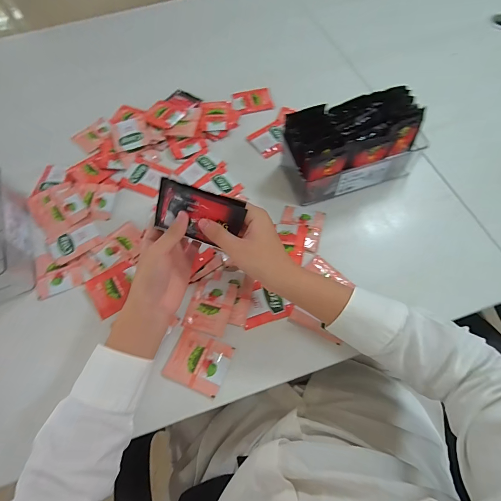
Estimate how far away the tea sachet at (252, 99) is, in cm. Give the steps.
Edge pixels: (232, 105), (271, 97)
Physical span: about 8.2 cm
Apparent span = sqrt((271 - 232)^2 + (105 - 97)^2) = 40 px
Focal length: about 300 px
Depth = focal length * physical span / apparent span = 300 * 8.2 / 40 = 61.5 cm
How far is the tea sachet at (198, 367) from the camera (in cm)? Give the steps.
Edge pixels: (172, 350), (225, 374)
Physical span: about 7.6 cm
Apparent span = sqrt((225 - 172)^2 + (374 - 350)^2) = 58 px
Depth = focal length * physical span / apparent span = 300 * 7.6 / 58 = 39.3 cm
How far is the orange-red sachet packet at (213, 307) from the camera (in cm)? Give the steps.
Edge pixels: (221, 279), (203, 332)
Physical span: about 7.9 cm
Apparent span = sqrt((221 - 203)^2 + (332 - 279)^2) = 56 px
Depth = focal length * physical span / apparent span = 300 * 7.9 / 56 = 42.3 cm
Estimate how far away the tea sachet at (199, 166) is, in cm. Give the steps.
Edge pixels: (177, 180), (215, 157)
Physical span: about 7.8 cm
Apparent span = sqrt((215 - 177)^2 + (180 - 157)^2) = 44 px
Depth = focal length * physical span / apparent span = 300 * 7.8 / 44 = 53.2 cm
